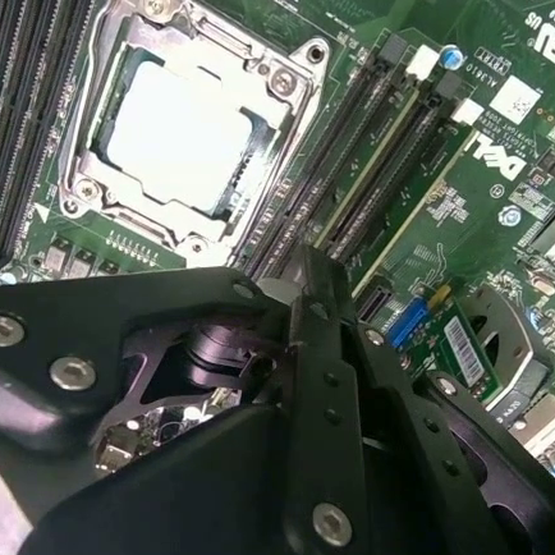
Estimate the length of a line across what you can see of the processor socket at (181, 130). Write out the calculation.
Real size ≈ 7.4 cm
Edges: (82, 103), (285, 160)
Apparent size = sqrt((285 - 82)^2 + (160 - 103)^2) = 211 px
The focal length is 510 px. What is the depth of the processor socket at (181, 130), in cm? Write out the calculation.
Distance = focal length * real size / apparent size = 510 * 7.4 / 211 = 17.9 cm
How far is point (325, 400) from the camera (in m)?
0.09
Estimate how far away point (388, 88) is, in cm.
17.0
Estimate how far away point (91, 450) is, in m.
0.07
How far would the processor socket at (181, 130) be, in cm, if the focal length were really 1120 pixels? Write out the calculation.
Distance = focal length * real size / apparent size = 1120 * 7.4 / 211 = 39.3 cm
